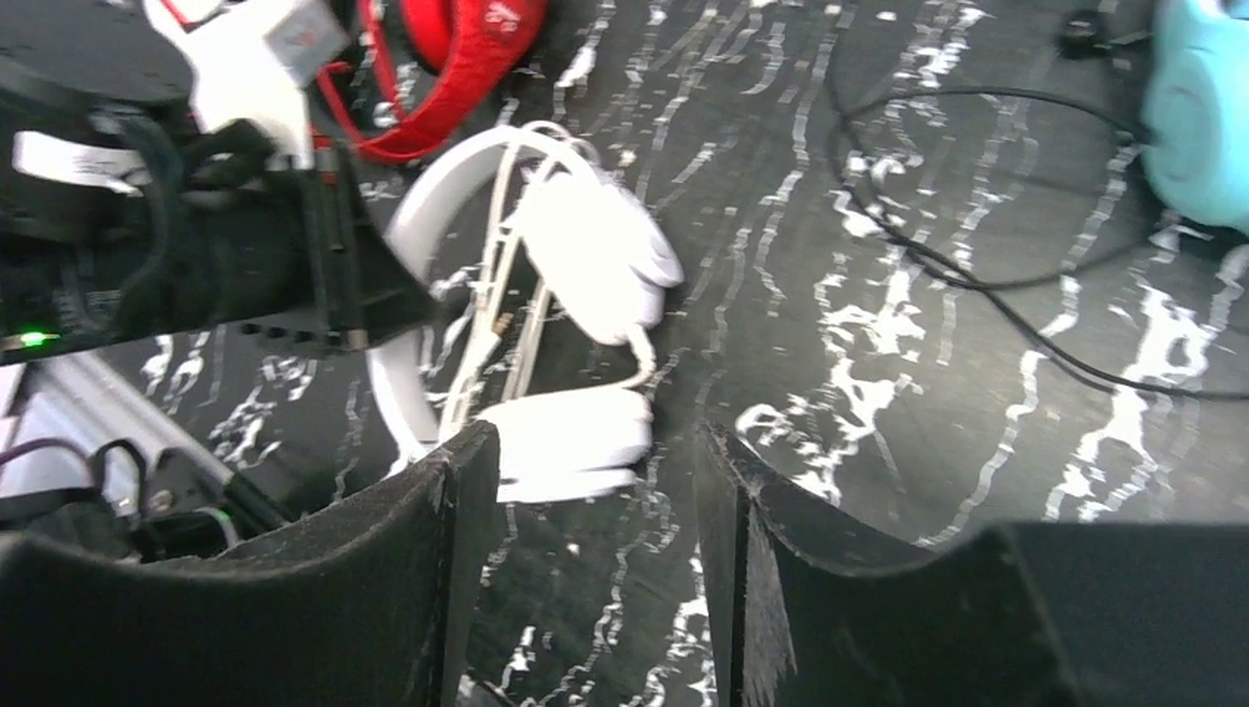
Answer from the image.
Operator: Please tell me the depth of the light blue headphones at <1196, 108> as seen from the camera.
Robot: ~21.5 cm.
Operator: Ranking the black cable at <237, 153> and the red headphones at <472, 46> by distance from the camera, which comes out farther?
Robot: The red headphones.
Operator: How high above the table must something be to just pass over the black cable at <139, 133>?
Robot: ~22.3 cm.
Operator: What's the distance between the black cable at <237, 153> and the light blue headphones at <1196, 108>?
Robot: ~35.5 cm.
